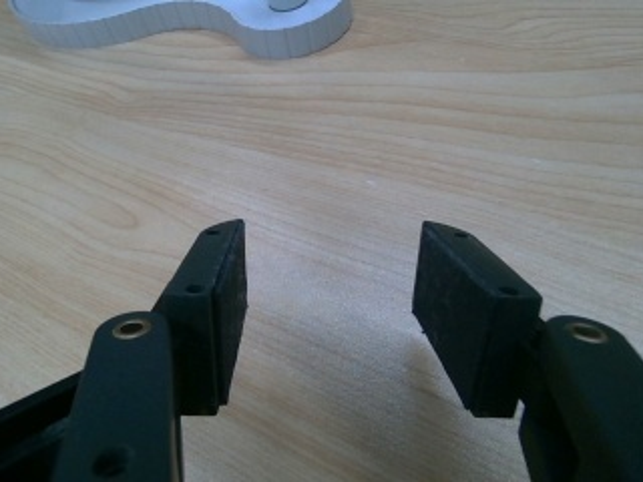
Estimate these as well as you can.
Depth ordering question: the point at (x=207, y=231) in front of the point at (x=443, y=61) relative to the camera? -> yes
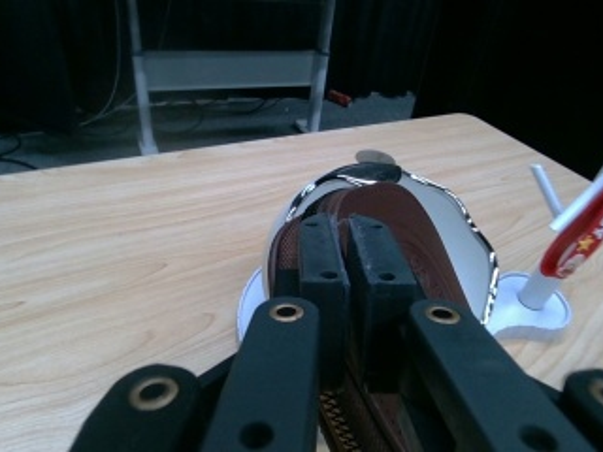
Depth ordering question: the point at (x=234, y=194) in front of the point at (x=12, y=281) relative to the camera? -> no
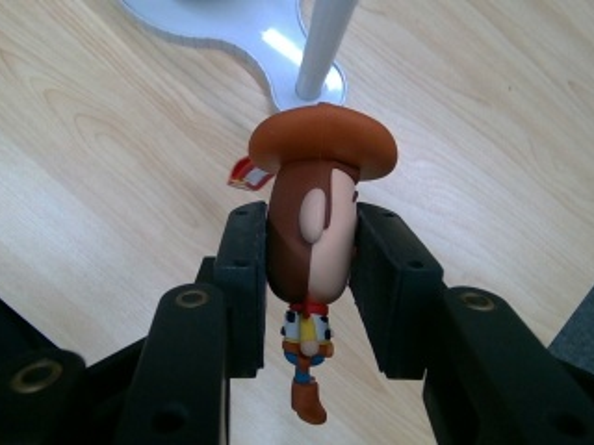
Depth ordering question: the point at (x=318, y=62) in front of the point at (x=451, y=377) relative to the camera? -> no
